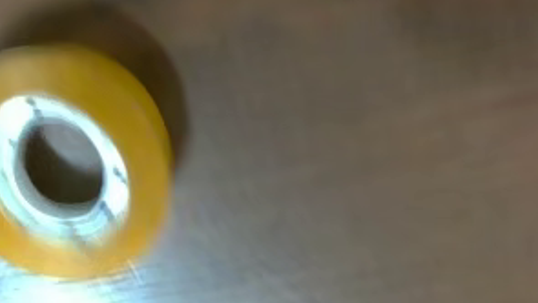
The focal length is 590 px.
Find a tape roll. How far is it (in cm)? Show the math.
Location: (44, 86)
Edges: (57, 46), (57, 274)
Span in the image = 274 - 46 = 228 px
Actual span ≈ 5.5 cm
Distance = focal length · actual span / span in the image = 590 · 5.5 / 228 = 14.2 cm
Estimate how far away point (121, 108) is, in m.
0.136
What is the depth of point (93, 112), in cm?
13.5
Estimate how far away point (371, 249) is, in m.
0.166
